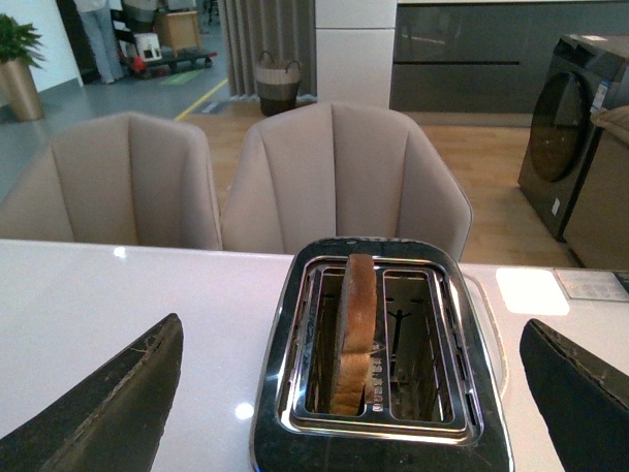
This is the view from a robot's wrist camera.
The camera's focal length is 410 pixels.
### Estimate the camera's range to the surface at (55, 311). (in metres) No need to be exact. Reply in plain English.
Close to 0.61 meters.

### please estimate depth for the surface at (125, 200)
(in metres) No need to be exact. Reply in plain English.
Approximately 0.88 meters.

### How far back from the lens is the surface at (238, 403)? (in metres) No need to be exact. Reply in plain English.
0.48 meters from the camera.

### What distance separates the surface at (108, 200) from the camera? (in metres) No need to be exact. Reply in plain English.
0.88 meters.

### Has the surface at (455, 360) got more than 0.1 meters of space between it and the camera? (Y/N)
Y

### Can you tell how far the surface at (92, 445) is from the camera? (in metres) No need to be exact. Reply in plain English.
It's roughly 0.07 meters from the lens.

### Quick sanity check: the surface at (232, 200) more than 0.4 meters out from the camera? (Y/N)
Y

